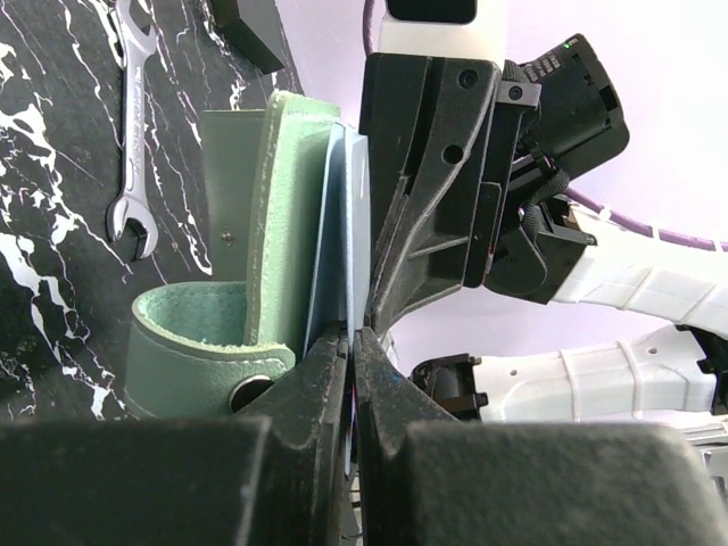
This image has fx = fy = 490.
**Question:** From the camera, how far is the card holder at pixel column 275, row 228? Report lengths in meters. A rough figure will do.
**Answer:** approx. 0.12 m

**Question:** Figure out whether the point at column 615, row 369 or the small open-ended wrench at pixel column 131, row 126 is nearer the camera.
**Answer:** the small open-ended wrench at pixel column 131, row 126

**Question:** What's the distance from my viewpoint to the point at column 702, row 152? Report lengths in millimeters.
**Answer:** approx. 631 mm

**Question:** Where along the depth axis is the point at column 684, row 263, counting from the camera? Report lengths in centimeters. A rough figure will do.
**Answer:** approx. 35 cm

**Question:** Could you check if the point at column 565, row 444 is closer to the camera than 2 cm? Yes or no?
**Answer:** no

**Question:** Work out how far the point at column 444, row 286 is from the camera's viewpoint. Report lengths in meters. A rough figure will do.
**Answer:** approx. 0.22 m

